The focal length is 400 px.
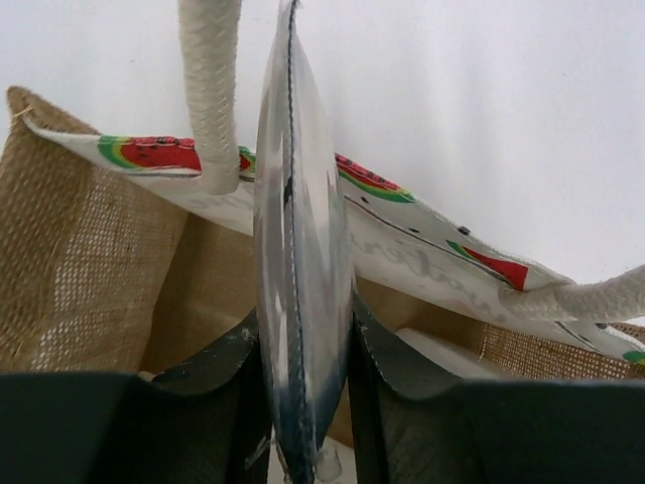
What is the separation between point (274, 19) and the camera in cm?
26.7

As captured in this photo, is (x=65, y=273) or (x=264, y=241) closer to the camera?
(x=264, y=241)

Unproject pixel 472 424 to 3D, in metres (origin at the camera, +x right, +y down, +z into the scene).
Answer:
(0.015, 0.017, 0.038)

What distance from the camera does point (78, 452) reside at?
31 mm

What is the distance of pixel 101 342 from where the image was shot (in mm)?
156

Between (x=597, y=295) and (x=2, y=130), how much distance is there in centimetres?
32.9

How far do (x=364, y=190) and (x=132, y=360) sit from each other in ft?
0.457

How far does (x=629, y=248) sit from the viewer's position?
26.9cm

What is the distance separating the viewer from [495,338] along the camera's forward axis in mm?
216

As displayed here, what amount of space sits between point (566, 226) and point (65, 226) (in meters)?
0.287

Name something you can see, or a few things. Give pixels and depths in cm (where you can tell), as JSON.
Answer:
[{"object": "cream rope handle", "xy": [210, 91]}, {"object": "slim grey container", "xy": [297, 202], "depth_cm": 8.4}]

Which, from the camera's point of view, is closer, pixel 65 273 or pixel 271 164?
pixel 271 164

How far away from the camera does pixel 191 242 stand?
248 millimetres

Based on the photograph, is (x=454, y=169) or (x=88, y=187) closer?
(x=88, y=187)

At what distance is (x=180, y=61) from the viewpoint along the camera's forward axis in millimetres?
261

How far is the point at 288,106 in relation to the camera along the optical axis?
3.36 inches

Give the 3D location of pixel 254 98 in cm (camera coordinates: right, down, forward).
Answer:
(-4.5, -9.7, 26.1)

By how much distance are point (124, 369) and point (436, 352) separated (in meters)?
0.161
